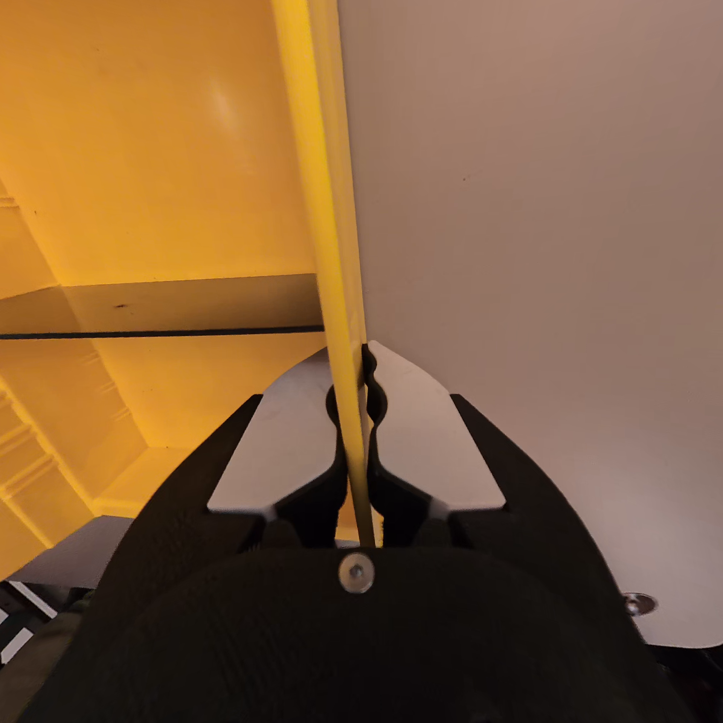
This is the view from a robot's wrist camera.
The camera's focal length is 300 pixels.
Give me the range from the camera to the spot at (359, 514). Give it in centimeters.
Approximately 9.7cm.
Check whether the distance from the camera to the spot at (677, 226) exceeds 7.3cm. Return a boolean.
True
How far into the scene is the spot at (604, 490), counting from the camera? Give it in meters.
Approximately 0.200m.
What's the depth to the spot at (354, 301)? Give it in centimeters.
Approximately 10.3cm.
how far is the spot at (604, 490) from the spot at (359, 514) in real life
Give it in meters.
Approximately 0.194m.
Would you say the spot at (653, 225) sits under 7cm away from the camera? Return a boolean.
False
